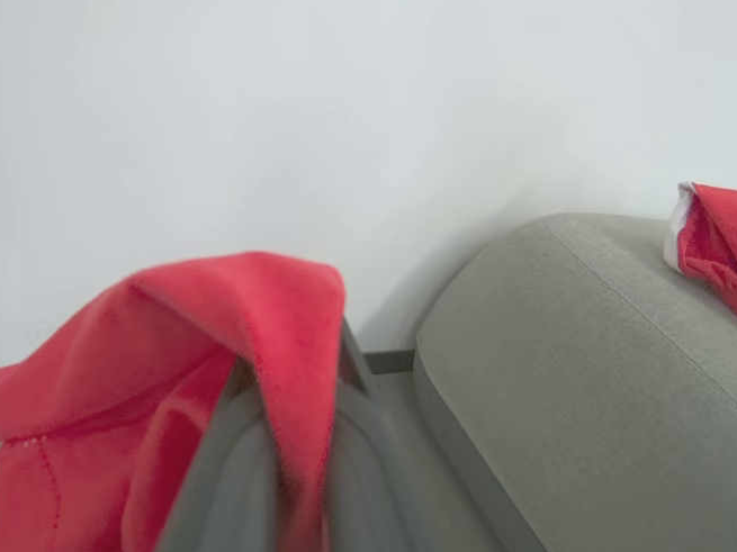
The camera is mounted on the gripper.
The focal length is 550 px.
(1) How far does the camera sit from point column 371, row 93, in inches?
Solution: ~18.9 in
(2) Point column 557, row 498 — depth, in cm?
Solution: ~55.3 cm
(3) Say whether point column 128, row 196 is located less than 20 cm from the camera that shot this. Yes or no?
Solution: No
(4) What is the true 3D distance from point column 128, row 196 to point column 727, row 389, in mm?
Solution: ~512 mm
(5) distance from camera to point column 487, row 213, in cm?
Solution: ~67.6 cm
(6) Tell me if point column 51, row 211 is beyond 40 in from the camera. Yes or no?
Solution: No
